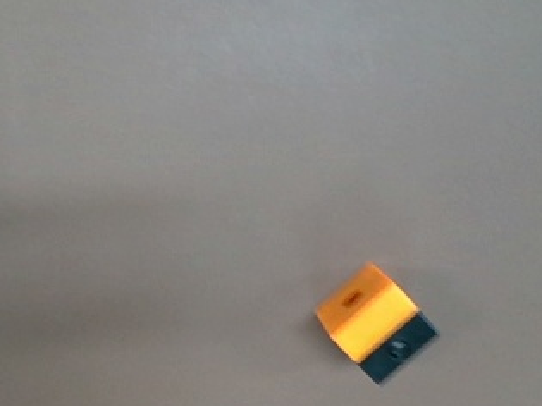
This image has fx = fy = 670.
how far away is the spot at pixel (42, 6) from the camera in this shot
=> ~0.571 meters
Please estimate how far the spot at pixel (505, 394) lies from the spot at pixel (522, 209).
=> ~0.191 meters
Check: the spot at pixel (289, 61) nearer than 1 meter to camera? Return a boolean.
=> true
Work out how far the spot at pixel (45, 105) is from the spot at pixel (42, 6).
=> ~0.084 meters
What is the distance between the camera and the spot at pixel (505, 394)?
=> ~0.688 meters
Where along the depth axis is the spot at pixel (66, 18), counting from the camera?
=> ~0.575 meters
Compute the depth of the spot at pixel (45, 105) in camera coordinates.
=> ~0.584 meters
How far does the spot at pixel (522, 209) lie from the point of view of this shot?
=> ~0.657 meters
